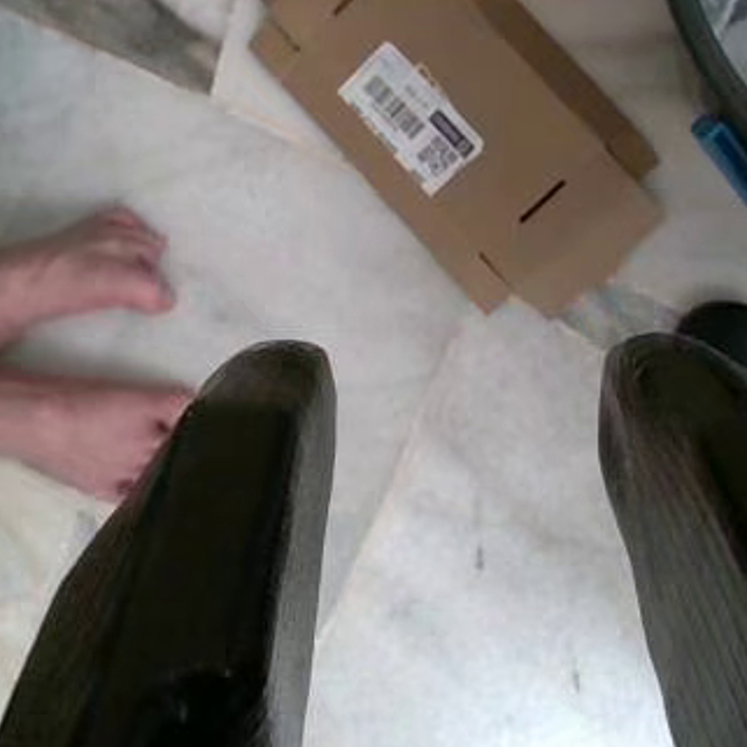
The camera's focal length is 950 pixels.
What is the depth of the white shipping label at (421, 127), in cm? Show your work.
Real size ≈ 9.6 cm
Endpoints: (365, 63), (458, 170)
Apparent size = sqrt((458 - 365)^2 + (170 - 63)^2) = 142 px
Distance from the camera = focal length * real size / apparent size = 950 * 9.6 / 142 = 64.2 cm
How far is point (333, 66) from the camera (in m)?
0.638
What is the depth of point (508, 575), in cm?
64.0
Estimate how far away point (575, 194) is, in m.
0.603
